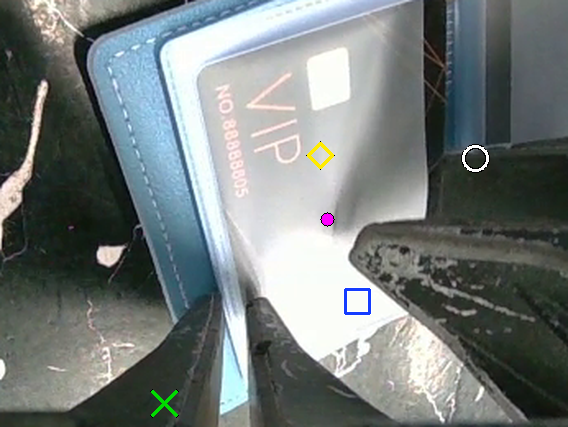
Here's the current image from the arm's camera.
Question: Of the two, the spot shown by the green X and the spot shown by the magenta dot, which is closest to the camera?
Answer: The spot shown by the green X.

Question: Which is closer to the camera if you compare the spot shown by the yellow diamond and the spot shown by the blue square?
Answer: The spot shown by the yellow diamond.

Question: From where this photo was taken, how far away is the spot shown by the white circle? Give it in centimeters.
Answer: Approximately 14.9 cm.

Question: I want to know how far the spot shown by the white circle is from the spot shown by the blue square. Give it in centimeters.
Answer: Approximately 4.8 cm.

